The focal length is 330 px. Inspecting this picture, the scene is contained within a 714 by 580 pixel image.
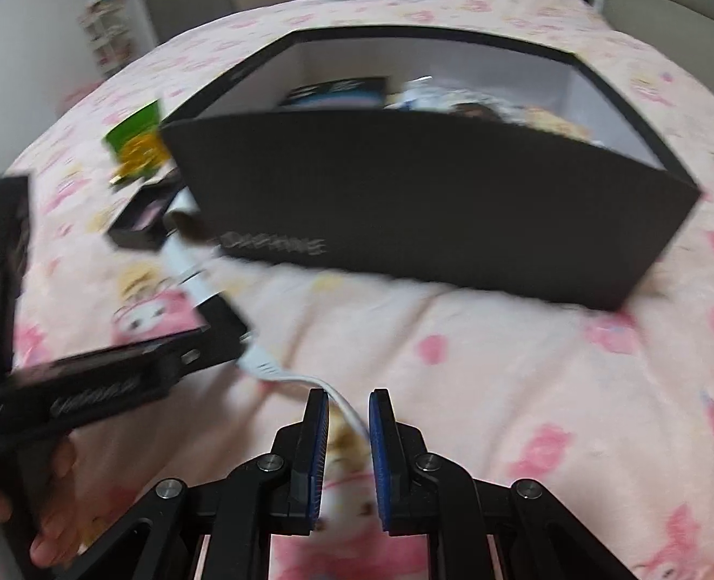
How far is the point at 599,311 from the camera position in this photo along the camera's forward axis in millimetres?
175

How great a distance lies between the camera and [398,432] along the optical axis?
0.091m

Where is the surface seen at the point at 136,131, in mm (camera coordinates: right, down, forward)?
(-290, -218, 336)

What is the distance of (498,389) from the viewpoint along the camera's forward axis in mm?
146

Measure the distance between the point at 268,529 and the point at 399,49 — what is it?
37.6cm

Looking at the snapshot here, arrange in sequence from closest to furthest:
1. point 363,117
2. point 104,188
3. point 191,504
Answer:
point 191,504 < point 363,117 < point 104,188

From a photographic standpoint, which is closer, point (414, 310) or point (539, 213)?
point (539, 213)

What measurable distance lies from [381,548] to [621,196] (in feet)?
0.625

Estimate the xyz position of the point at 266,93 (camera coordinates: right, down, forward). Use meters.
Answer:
(-0.080, -0.180, 0.255)

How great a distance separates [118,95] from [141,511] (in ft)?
3.034

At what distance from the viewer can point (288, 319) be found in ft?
0.611

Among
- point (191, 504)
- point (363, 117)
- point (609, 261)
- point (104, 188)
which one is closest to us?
point (191, 504)

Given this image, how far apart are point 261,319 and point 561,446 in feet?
0.565

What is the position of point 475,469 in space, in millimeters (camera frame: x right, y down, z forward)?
(51, 75, 120)

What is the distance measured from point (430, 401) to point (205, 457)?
0.115 m

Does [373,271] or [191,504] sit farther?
[373,271]

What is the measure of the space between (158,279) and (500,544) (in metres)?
0.252

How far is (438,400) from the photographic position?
14.7cm

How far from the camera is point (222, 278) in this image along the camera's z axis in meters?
0.214

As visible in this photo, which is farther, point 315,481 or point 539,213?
point 539,213

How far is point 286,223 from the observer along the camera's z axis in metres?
0.193

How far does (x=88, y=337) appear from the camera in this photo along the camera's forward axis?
0.623ft

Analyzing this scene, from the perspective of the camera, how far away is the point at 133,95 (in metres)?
0.521
